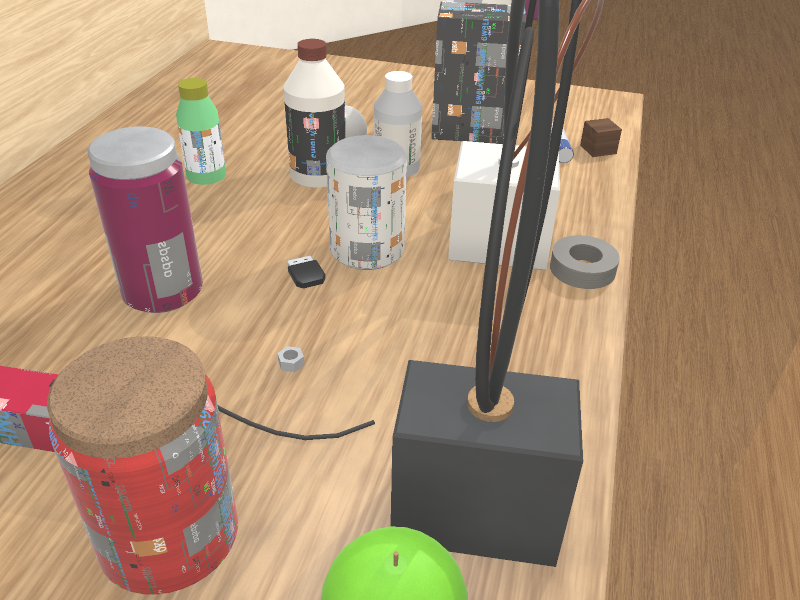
**Question:** I want to know how far the jar at [145, 462] is from the camera. Use a full sentence.
**Answer:** The jar at [145, 462] has a depth from the camera of 39.3 cm.

**Question:** Find the depth of the block at [600, 137]. Use a full sentence.
**Answer:** The picture puts the block at [600, 137] at a depth of 91.7 cm.

**Question:** distance camera the bottle at [313, 113]
Use a full sentence.
**Answer:** The distance between the lens and the bottle at [313, 113] is 80.5 cm.

